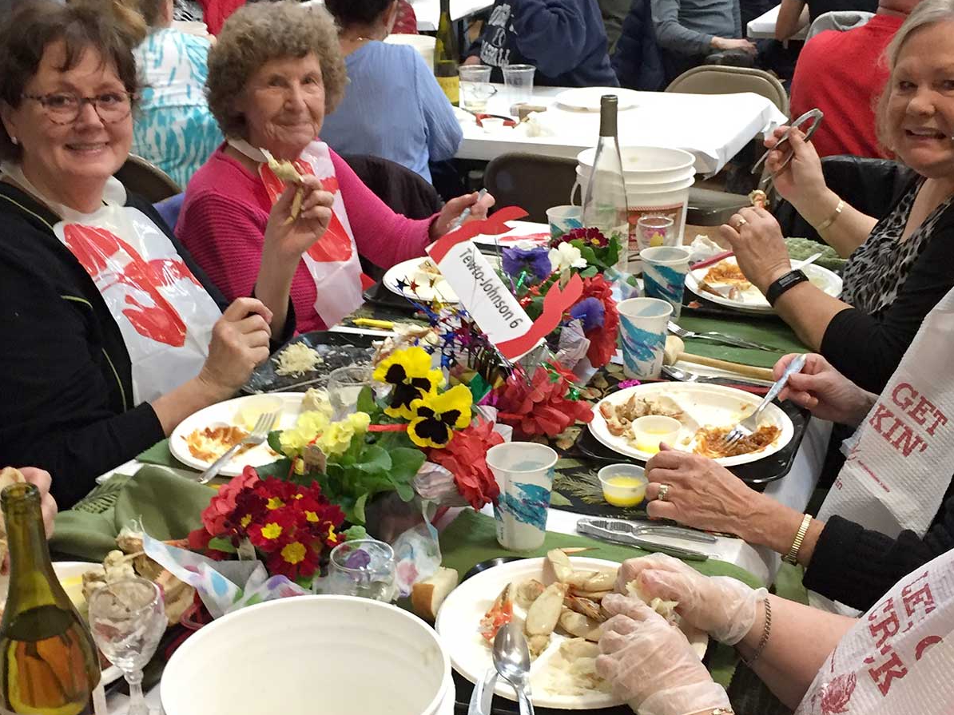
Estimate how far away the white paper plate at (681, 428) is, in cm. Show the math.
Edge pixels: (594, 415), (793, 431)
Actual size ≈ 32.8 cm
Size in pixels = √((793 - 594)² + (431 - 415)²) = 200 px
Focal length ≈ 1120 px
Depth = focal length × actual size / size in pixels = 1120 × 32.8 / 200 = 183.7 cm
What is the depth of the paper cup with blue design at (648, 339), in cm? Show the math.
Edge pixels: (644, 297), (649, 380)
Actual size ≈ 14.3 cm
Size in pixels = √((649 - 644)² + (380 - 297)²) = 83 px
Depth = focal length × actual size / size in pixels = 1120 × 14.3 / 83 = 193.0 cm
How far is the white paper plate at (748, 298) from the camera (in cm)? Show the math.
Edge pixels: (685, 281), (841, 291)
Actual size ≈ 33.0 cm
Size in pixels = √((841 - 685)² + (291 - 281)²) = 156 px
Depth = focal length × actual size / size in pixels = 1120 × 33.0 / 156 = 236.9 cm
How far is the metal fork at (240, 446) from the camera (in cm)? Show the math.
Edge pixels: (204, 484), (276, 412)
Actual size ≈ 15.5 cm
Size in pixels = √((276 - 204)² + (484 - 412)²) = 102 px
Depth = focal length × actual size / size in pixels = 1120 × 15.5 / 102 = 170.2 cm
